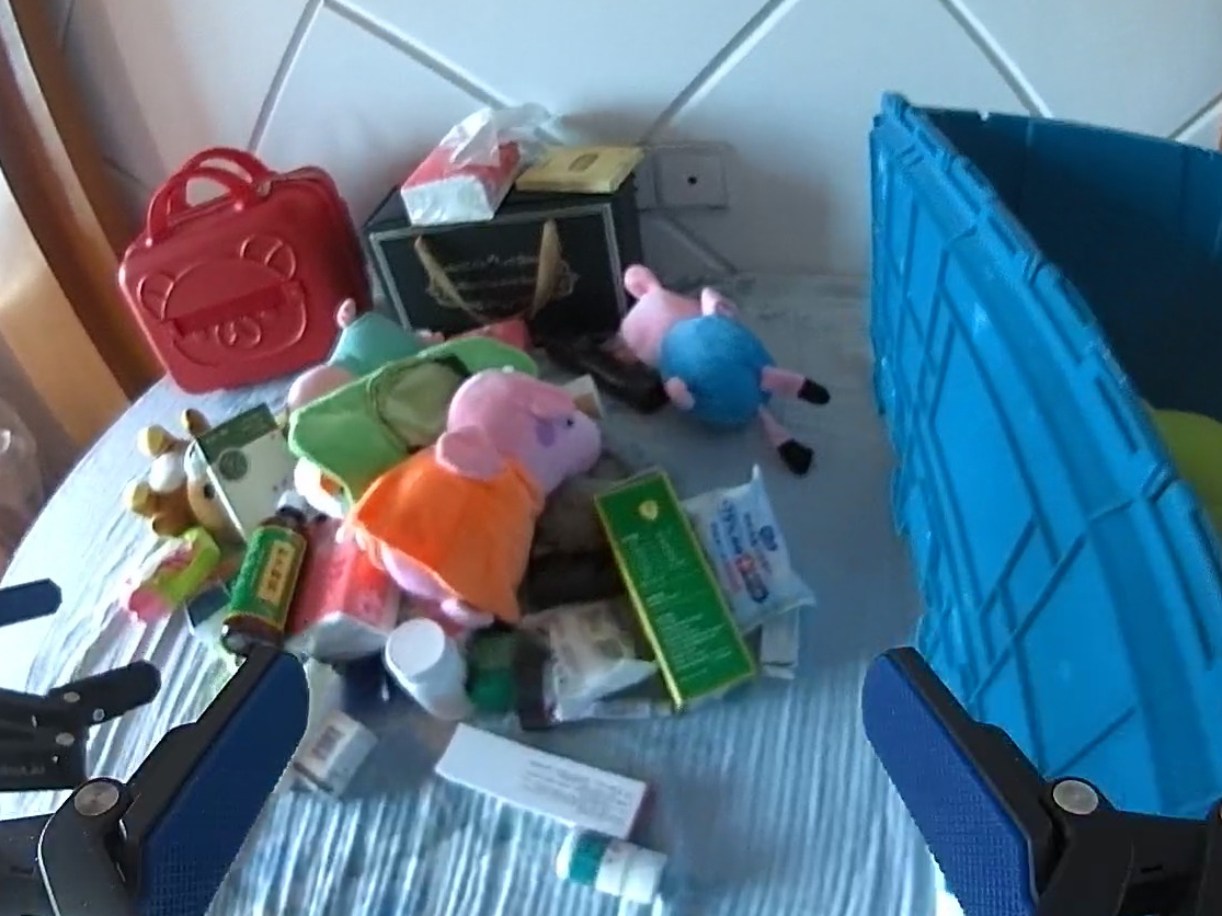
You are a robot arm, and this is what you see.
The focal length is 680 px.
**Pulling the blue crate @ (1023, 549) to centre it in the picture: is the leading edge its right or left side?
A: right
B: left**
B

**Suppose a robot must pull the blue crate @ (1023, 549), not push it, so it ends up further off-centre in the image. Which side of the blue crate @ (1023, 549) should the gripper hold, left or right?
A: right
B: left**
A

